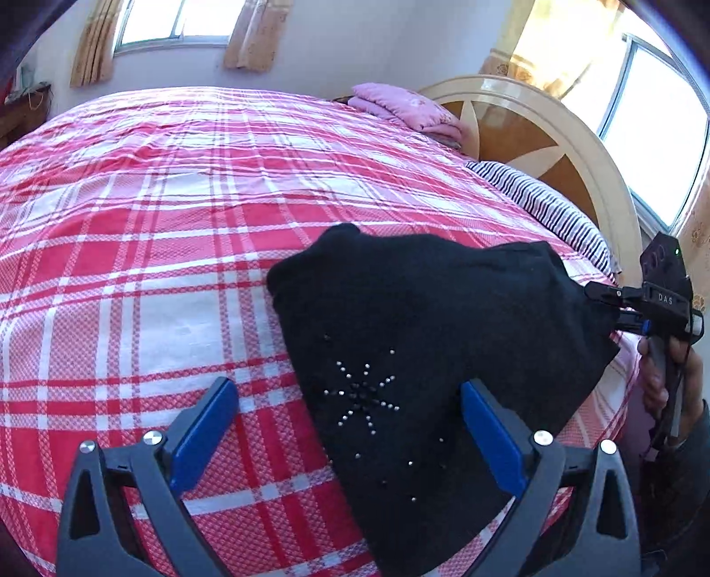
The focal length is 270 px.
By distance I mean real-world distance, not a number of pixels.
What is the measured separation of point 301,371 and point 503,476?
0.291ft

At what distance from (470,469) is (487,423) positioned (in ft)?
0.10

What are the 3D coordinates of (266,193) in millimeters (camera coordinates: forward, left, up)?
(225, 73, 100)

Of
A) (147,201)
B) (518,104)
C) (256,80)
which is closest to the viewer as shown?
(147,201)

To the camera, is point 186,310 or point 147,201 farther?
point 147,201

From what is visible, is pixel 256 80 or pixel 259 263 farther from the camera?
pixel 256 80

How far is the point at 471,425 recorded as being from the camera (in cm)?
9.6

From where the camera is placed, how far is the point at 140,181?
7.09 inches

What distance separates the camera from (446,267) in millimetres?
148

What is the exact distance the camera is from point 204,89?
0.70 meters

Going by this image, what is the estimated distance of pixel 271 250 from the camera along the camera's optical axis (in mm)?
168

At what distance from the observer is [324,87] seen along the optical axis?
5.512 feet

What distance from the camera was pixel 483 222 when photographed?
1.141 feet

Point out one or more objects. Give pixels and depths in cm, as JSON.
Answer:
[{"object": "folded pink blanket", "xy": [399, 106], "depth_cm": 98.3}, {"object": "red plaid bed", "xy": [155, 231], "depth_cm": 14.9}, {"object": "headboard", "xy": [546, 147], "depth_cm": 79.1}, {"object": "striped pillow", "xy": [546, 208], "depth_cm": 62.5}]

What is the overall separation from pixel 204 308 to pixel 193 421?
0.07 m

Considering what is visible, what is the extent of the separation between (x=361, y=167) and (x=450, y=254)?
26.0 centimetres

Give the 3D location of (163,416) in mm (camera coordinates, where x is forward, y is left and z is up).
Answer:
(89, 78, -49)

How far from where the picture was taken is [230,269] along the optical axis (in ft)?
0.48
